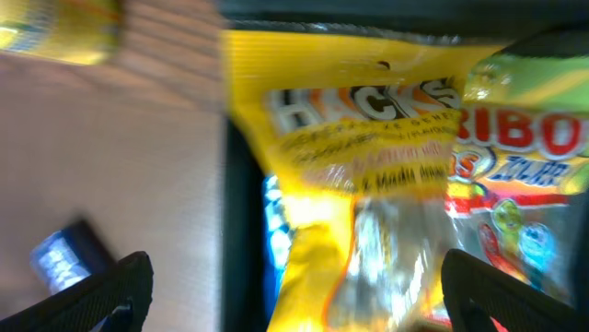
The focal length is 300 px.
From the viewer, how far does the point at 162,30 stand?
0.669ft

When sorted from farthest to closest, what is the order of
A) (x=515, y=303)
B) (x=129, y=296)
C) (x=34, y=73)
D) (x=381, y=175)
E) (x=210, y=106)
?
(x=34, y=73) > (x=210, y=106) > (x=381, y=175) > (x=129, y=296) > (x=515, y=303)

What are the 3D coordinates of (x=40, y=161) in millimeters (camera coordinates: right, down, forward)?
(-206, -2, 242)

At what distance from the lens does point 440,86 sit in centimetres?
14.2

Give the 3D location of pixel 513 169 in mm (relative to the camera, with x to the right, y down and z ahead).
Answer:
(107, 2, 143)

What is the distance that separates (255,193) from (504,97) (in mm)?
134

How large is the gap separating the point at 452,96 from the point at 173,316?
256 mm

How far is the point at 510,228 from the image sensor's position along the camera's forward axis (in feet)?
0.511

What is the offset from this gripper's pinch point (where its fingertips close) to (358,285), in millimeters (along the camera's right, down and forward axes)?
(29, 17, 33)

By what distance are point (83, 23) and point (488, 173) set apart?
0.249 meters

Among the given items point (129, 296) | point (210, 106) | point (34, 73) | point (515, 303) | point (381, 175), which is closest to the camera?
point (515, 303)

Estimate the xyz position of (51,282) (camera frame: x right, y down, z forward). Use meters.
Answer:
(-0.189, 0.093, 0.233)

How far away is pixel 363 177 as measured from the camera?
12.9cm

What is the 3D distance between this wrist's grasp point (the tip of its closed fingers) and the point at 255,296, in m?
0.096

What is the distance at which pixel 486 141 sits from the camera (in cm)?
14.0

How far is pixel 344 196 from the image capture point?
0.422 feet

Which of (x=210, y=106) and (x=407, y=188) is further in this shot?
(x=210, y=106)

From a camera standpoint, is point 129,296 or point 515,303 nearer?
point 515,303

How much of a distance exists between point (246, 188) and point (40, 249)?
191mm

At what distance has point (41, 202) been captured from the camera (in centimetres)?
24.9

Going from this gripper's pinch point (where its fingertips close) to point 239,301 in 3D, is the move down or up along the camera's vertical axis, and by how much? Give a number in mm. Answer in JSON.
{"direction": "down", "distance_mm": 41}

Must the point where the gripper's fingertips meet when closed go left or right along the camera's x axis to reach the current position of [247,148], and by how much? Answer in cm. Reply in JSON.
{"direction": "left", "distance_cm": 2.2}

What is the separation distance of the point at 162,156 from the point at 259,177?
0.095 m

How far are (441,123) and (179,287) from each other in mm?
221

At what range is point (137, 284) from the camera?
8.9 centimetres

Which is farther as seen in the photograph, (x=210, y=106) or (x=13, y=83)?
(x=13, y=83)

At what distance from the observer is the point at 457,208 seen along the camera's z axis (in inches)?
5.72
